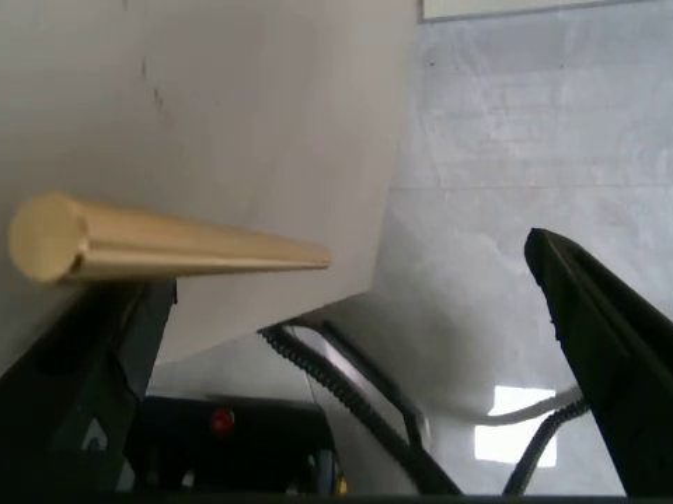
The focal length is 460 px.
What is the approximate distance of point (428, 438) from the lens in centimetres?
74.4

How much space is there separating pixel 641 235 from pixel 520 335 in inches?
9.05

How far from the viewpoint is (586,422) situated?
69.9cm

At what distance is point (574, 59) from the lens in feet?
2.40

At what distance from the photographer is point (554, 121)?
73.4 centimetres

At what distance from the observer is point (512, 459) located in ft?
2.37

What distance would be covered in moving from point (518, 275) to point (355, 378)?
1.118ft

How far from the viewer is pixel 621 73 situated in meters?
0.72

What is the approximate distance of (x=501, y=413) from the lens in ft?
2.40

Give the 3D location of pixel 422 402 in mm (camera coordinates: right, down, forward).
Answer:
(139, 245, 754)

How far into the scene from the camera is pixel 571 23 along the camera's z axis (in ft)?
2.41

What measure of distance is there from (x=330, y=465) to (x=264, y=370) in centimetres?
13.3

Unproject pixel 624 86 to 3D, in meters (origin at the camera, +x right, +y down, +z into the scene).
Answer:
(0.441, -0.255, 0.717)

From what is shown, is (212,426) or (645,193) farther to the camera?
(645,193)

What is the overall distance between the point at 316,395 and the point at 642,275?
1.710 feet

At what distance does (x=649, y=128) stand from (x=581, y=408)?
17.02 inches

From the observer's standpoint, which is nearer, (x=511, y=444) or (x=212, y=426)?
(x=212, y=426)

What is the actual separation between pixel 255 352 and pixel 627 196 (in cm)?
59.4

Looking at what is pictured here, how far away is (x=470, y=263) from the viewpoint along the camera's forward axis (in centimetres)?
75.0

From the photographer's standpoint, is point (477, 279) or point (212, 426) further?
point (477, 279)

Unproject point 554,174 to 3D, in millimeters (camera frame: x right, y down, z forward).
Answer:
(339, -122, 730)
